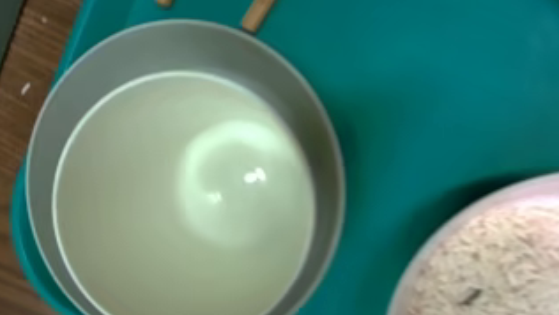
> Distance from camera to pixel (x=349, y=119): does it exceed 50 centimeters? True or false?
False.
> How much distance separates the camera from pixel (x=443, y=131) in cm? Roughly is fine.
23
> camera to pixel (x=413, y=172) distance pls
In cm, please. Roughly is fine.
24
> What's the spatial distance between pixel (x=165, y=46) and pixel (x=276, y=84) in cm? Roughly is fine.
5
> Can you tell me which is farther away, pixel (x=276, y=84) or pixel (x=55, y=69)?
pixel (x=55, y=69)
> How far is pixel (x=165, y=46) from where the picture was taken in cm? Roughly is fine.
21
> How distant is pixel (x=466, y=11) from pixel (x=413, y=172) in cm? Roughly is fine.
6
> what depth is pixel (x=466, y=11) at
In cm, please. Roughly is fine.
23
